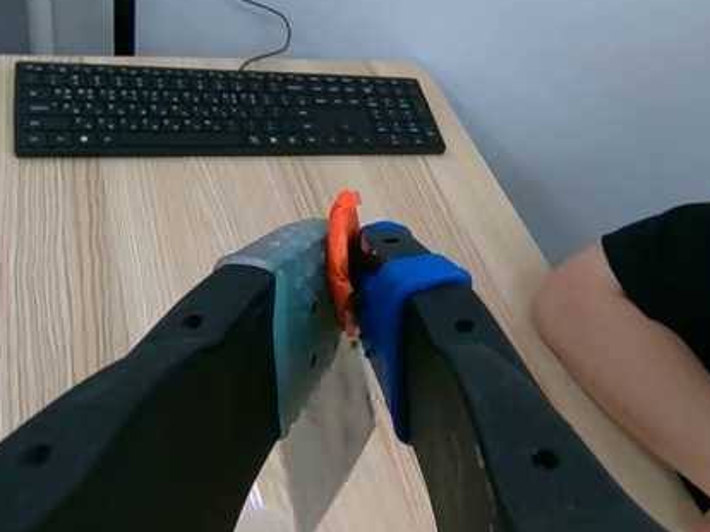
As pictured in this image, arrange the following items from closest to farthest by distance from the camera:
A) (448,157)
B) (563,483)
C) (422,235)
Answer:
(563,483) → (422,235) → (448,157)

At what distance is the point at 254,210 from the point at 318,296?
0.51m

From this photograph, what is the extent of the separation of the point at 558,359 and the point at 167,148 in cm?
40.1

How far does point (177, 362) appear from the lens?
8.1cm

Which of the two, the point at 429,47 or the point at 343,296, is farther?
the point at 429,47

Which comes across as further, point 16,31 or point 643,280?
point 16,31

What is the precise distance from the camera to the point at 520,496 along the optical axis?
0.06m

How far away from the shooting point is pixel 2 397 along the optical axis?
46.4 centimetres

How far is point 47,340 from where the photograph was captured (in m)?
0.49

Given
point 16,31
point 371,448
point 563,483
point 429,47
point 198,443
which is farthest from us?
point 16,31

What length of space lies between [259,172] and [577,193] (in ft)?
1.39

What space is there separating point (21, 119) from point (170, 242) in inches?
6.96

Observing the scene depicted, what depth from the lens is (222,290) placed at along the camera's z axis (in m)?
0.10

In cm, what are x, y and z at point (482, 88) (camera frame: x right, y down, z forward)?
(15.6, -21.7, 80.3)

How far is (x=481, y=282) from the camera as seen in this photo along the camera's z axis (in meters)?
0.62

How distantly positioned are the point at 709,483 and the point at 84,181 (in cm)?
55.7

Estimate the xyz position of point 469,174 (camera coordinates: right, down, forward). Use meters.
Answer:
(0.124, -0.100, 0.720)

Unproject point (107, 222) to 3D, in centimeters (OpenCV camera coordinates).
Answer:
(-20.4, -3.7, 57.1)

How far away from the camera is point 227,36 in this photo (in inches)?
35.70

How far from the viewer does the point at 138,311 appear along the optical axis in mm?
526

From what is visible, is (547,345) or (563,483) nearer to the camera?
(563,483)

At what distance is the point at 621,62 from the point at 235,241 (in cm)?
46.4

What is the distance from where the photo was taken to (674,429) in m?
0.49
